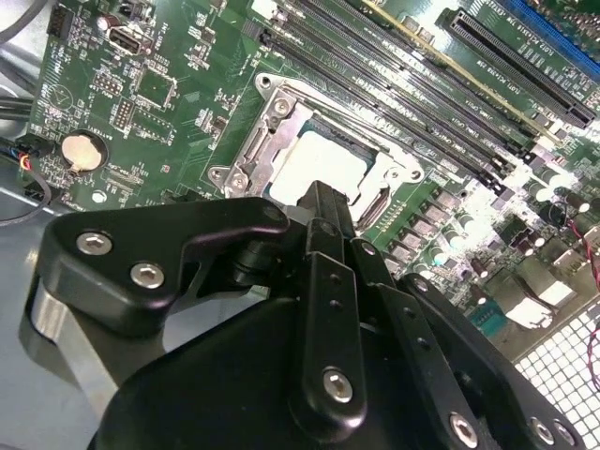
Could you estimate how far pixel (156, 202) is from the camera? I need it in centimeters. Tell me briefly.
Maybe 21.5 cm.
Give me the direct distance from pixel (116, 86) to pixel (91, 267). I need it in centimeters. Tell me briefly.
Around 14.9 cm.
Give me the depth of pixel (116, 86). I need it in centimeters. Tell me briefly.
Looks like 18.3 cm.
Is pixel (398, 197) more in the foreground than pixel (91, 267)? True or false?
False.
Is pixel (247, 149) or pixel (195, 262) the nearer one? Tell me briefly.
Pixel (195, 262) is closest.
